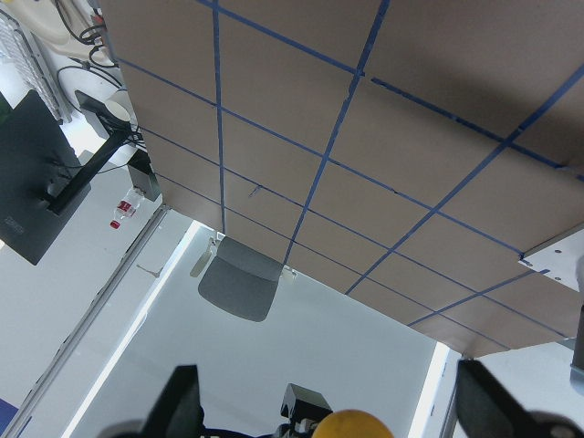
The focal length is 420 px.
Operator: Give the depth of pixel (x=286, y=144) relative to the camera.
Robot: 87.0 cm
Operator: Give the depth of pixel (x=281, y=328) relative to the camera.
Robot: 248.2 cm
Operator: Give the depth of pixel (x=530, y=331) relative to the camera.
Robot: 109.8 cm
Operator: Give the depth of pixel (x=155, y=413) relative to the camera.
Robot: 11.4 cm
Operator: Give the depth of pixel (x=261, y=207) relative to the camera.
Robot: 118.2 cm
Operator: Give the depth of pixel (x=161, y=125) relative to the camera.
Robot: 103.8 cm
